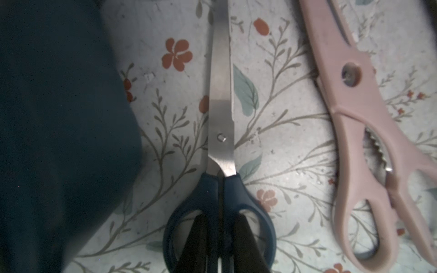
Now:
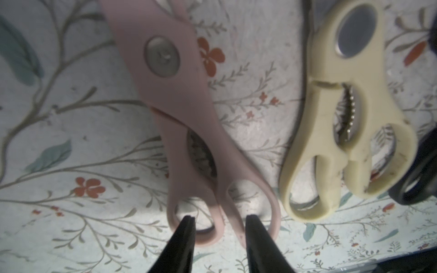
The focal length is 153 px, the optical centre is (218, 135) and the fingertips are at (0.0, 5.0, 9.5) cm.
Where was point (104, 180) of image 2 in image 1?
[278, 191]
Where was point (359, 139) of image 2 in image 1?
out of view
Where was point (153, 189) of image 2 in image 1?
[317, 198]
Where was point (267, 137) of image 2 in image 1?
[420, 130]
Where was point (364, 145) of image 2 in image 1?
out of view
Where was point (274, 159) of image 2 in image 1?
[432, 152]
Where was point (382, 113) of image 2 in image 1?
out of view
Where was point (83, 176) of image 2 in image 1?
[263, 188]
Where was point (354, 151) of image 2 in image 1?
out of view
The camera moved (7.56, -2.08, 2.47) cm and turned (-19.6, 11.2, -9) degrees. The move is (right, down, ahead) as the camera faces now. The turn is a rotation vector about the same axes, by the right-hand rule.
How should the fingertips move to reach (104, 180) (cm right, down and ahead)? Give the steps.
Match in image 1: (278, 191)
Lens distortion: small
With the camera's turn undone = (278, 191) rotated by (19.6, -11.2, 9) degrees = (238, 140)
Parallax in x = 238 - 104 = 134 px
Pixels from centre = 238 - 218 = 20 px
Depth = (focal length · move right - pixels from centre · move ahead) / parallax = (153 · 7.56 - 20 · 2.47) / 134 = (1156.68 - 49.4) / 134 = 1107.28 / 134 = 8.3 cm
Right of the camera ≈ -6.2 cm
Down from the camera ≈ 2.2 cm
Offset = (right, down, depth) - fingertips = (-6.2, 2.2, 8.3) - (0.0, 5.0, 9.5) = (-6.2, -2.8, -1.2) cm
Between the fingers? no
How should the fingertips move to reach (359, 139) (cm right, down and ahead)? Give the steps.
Match in image 1: out of view, so can't triangulate
Estimated depth ≈ 8.2 cm
Right of the camera = (x - centre x) · depth / focal length = (359 - 218) · 8.2 / 153 = 7.6 cm
Down from the camera = (y - centre y) · depth / focal length = (139 - 135) · 8.2 / 153 = 0.2 cm
Offset = (right, down, depth) - fingertips = (7.6, 0.2, 8.2) - (0.0, 5.0, 9.5) = (7.6, -4.8, -1.3) cm
Between the fingers? no
